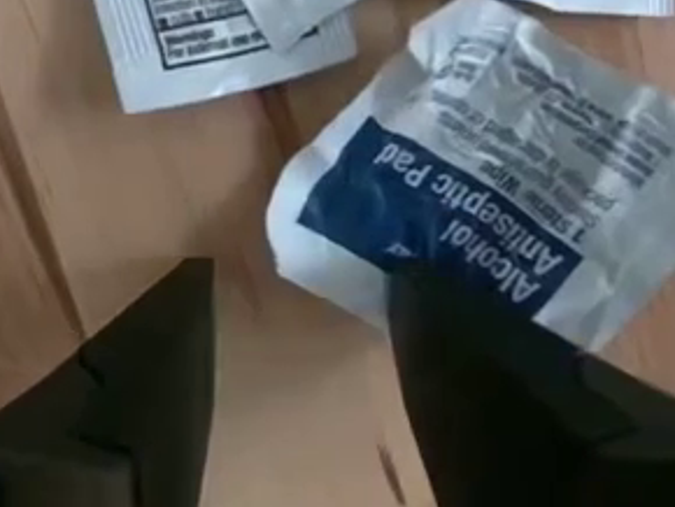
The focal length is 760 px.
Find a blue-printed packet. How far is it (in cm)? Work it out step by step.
Pixel: (510, 168)
Opposite edges: (344, 112), (659, 288)
Size in pixels = √((659 - 344)² + (288 - 112)²) = 361 px
Actual size ≈ 5.0 cm
Distance = focal length · actual size / size in pixels = 760 · 5.0 / 361 = 10.5 cm
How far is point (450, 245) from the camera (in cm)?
10.4
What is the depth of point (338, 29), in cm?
10.4
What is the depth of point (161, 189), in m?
0.109
